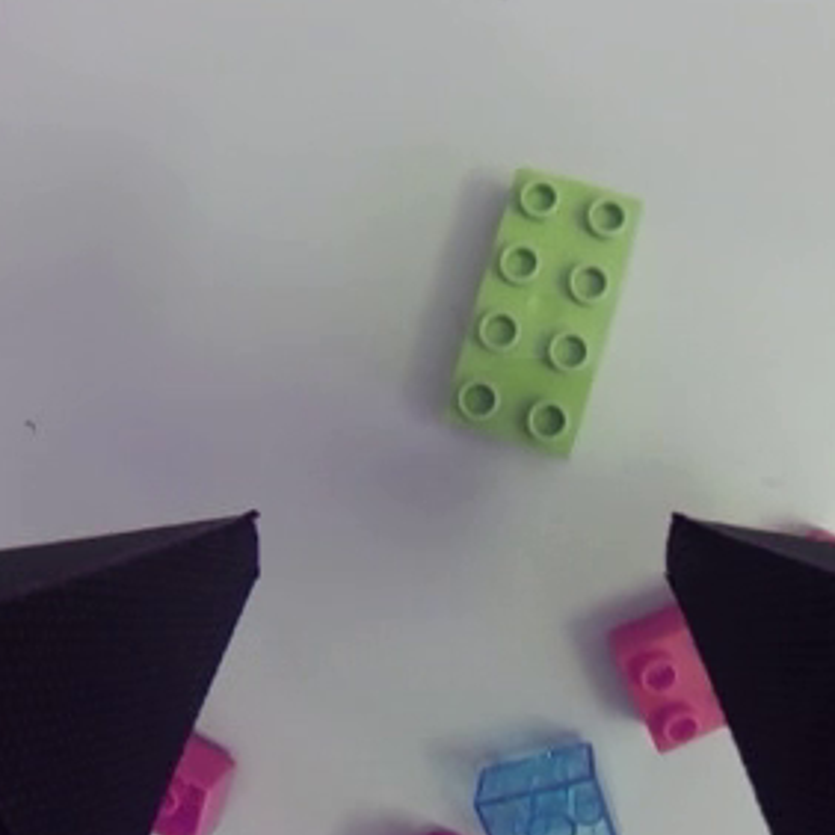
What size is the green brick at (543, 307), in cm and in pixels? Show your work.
Actual size ≈ 6.1 cm
Opposite edges: (506, 437), (580, 184)
Size in pixels = √((580 − 506)² + (437 − 184)²) = 264 px
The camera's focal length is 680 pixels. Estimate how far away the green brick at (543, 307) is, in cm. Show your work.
Depth = focal length × actual size / size in pixels = 680 × 6.1 / 264 = 15.7 cm
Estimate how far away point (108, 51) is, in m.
0.19
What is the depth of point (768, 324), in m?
0.16
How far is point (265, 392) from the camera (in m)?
0.18
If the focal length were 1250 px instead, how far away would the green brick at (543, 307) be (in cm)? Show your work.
Depth = focal length × actual size / size in pixels = 1250 × 6.1 / 264 = 28.9 cm
